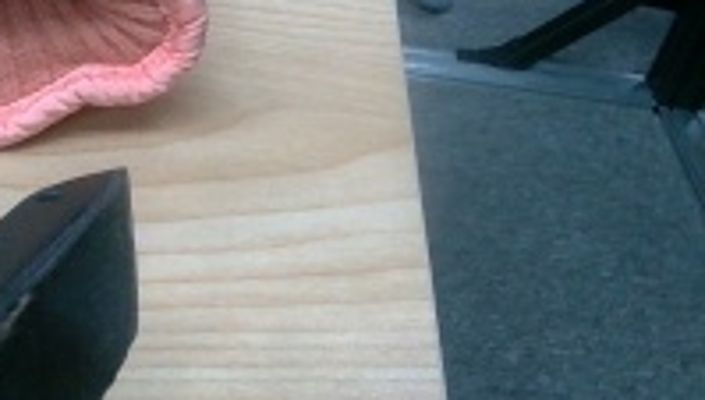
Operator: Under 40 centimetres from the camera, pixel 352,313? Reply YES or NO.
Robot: YES
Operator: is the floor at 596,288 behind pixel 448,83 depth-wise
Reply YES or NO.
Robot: NO
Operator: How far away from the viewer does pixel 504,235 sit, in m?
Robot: about 1.046 metres
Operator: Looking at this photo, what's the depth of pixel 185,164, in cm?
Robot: about 17.6 centimetres
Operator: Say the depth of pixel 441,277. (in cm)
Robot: about 97.5 centimetres
